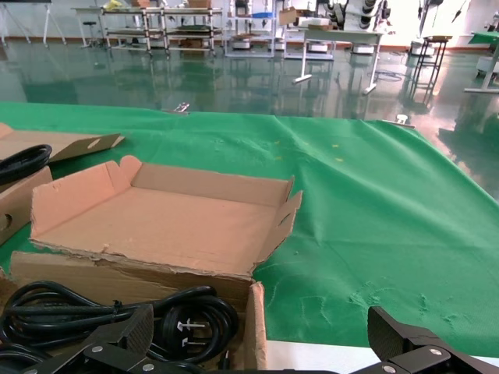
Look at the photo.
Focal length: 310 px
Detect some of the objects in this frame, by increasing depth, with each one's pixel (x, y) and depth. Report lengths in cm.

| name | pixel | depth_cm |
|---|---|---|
| black power cable | [15, 352] | 21.7 |
| black power cable | [192, 326] | 23.5 |
| open cardboard box | [133, 231] | 32.9 |
| open cardboard box | [15, 197] | 35.4 |
| black power cable | [22, 164] | 37.0 |
| white folding table | [333, 36] | 305.6 |
| open cardboard box | [289, 15] | 325.1 |
| metal shelf rack | [296, 33] | 350.9 |
| black stool | [442, 40] | 378.4 |
| metal shelf rack | [207, 14] | 445.1 |
| metal shelf rack | [231, 18] | 462.1 |
| metal shelf rack | [145, 31] | 481.9 |
| black stool | [93, 42] | 508.8 |

